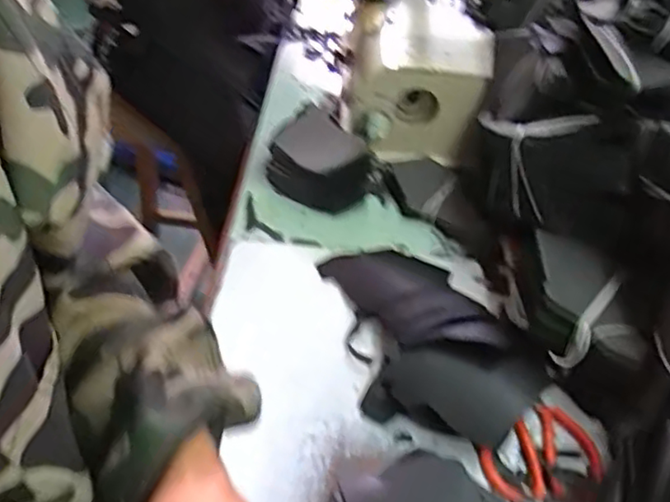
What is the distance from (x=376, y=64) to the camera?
0.803 m

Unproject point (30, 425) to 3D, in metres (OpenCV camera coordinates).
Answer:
(-0.127, 0.073, 0.279)

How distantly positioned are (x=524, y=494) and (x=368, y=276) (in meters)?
0.274

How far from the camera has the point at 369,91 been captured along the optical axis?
806 mm

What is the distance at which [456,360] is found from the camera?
1.961 ft

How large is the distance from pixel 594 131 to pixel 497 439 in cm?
30.0

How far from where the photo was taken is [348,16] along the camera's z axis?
1069 mm

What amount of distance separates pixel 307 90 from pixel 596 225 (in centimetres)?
55.0

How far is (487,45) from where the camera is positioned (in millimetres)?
843

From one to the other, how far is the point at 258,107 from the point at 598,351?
655 millimetres

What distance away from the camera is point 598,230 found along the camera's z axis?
590mm

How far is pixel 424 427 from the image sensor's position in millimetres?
594

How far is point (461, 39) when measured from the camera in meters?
0.850

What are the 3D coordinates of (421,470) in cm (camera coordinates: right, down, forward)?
(7.4, 18.9, 54.9)

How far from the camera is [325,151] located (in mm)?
806

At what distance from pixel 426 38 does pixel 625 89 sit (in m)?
0.315

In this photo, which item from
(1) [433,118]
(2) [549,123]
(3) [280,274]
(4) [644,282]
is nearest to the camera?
(4) [644,282]

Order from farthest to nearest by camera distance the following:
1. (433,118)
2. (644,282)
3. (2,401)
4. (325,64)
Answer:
(325,64), (433,118), (644,282), (2,401)

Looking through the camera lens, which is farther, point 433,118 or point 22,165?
point 433,118

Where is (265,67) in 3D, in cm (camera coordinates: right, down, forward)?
(-11.0, -29.4, 104.2)

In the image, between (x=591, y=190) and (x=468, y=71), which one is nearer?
(x=591, y=190)

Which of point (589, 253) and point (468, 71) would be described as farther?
point (468, 71)

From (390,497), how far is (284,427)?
119mm
